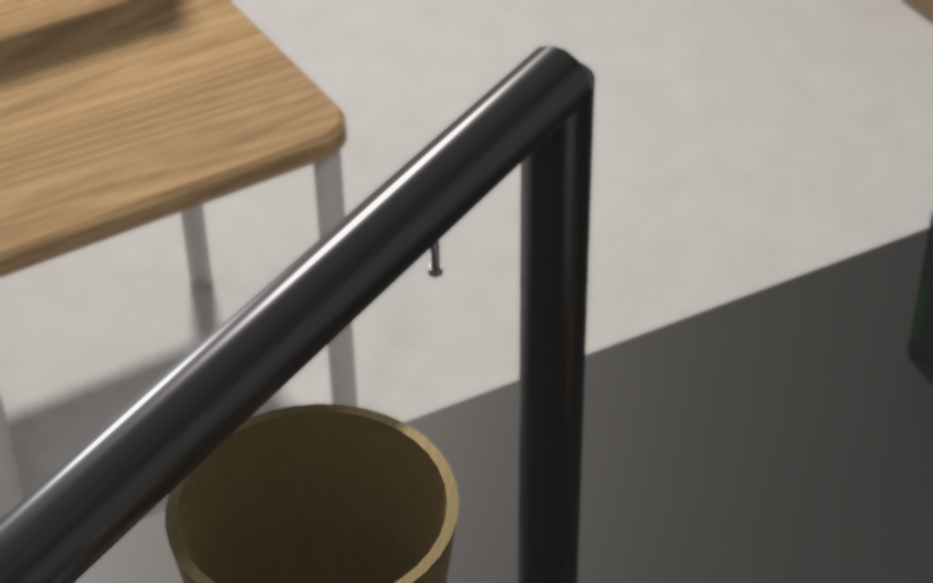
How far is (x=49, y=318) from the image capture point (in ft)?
7.862

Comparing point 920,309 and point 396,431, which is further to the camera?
point 920,309

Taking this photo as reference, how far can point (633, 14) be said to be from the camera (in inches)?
114.76

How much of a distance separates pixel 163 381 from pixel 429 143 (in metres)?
0.124

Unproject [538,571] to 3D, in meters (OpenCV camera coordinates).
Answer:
(0.028, 0.109, 0.758)

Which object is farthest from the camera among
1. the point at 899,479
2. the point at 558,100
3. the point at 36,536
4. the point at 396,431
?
the point at 899,479

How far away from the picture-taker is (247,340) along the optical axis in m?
0.512

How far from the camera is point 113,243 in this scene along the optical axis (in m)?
2.507

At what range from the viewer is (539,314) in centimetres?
67.4

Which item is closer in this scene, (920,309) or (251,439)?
(251,439)

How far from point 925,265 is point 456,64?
6.290ft

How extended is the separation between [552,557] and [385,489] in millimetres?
228

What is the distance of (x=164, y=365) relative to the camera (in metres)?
2.327

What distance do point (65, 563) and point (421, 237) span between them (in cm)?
14.9

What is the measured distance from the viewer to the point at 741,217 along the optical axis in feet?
8.309

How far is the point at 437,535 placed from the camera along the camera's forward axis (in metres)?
0.516

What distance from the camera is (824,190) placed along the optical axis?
2.575m

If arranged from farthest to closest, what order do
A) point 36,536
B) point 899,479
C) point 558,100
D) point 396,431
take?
point 899,479, point 558,100, point 396,431, point 36,536

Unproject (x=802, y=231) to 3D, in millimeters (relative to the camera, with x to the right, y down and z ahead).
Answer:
(432, -77, 2509)

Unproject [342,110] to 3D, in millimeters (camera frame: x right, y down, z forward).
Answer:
(-173, -253, 2731)

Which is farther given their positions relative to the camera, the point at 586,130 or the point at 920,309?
the point at 920,309

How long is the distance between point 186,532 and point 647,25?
2.451 meters

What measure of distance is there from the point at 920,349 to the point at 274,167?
100.2 cm
